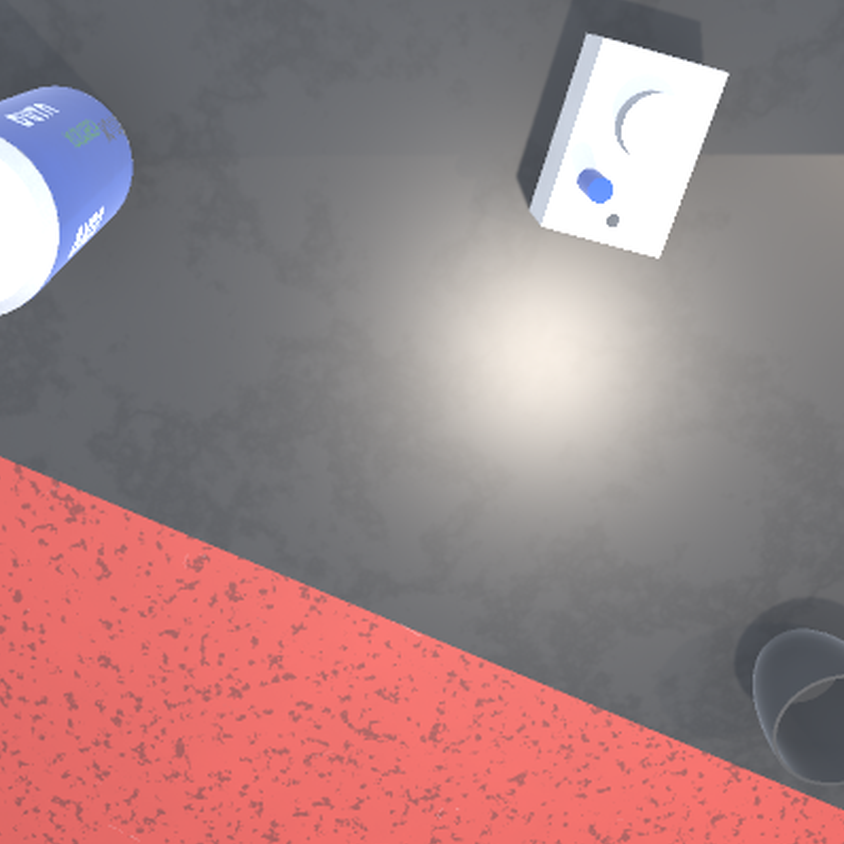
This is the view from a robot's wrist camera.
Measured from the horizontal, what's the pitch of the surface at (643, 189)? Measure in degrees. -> 0 degrees
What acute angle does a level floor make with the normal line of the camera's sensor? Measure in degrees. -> 70 degrees
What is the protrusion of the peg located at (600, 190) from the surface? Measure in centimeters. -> 2.2 centimetres
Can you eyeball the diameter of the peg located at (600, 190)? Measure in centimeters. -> 0.8 centimetres
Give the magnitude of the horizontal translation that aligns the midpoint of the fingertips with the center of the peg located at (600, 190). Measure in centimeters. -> 9.5 centimetres
